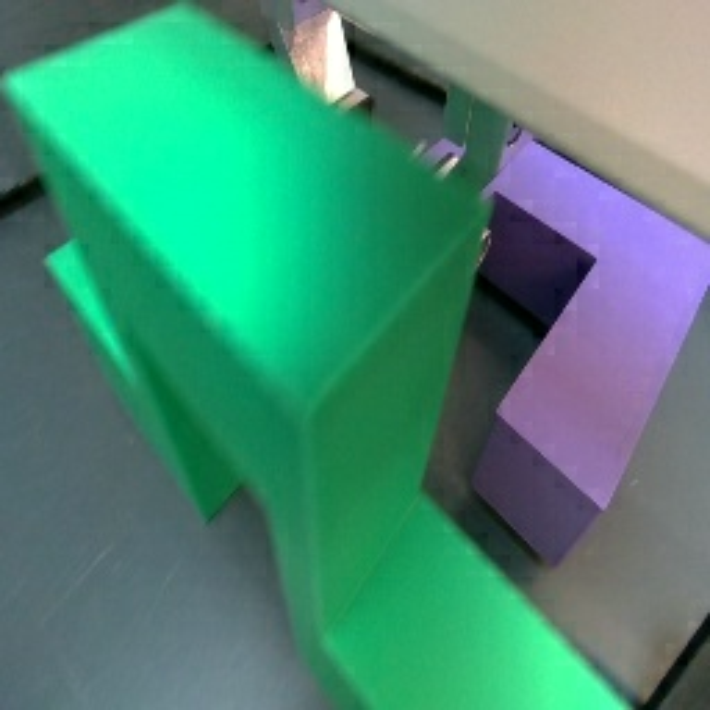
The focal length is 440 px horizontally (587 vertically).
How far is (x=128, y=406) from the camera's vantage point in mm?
145

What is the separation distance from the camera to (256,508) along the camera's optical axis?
13.6 centimetres

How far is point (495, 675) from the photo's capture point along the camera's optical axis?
7.6 cm

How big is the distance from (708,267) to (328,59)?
5.97 inches

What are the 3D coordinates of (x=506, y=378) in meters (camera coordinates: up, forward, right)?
(-0.006, 0.164, 0.060)

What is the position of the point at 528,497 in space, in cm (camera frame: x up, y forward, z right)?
(-3.1, 12.7, 5.4)

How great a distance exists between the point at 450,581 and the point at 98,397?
131 millimetres

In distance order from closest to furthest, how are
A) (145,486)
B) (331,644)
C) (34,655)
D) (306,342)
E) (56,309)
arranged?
(306,342)
(331,644)
(34,655)
(145,486)
(56,309)

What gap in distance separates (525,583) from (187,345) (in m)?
0.116

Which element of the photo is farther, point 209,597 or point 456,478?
point 456,478

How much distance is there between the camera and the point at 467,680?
0.247ft

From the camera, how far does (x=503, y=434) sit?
0.419 feet

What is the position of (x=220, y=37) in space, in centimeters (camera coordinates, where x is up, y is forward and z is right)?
(3.8, 6.8, -2.0)

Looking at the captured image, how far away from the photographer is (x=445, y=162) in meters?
0.201

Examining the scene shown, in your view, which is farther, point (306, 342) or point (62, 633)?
point (62, 633)

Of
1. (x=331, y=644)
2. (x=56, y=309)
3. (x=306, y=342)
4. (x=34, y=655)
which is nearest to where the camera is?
(x=306, y=342)

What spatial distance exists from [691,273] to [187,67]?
0.181 metres

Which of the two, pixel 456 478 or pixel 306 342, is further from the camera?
pixel 456 478

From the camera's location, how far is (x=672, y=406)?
16.0 cm

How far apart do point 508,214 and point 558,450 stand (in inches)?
3.83

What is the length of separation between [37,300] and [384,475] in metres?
0.175

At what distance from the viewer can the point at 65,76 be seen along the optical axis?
61 millimetres

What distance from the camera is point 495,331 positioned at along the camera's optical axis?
175mm
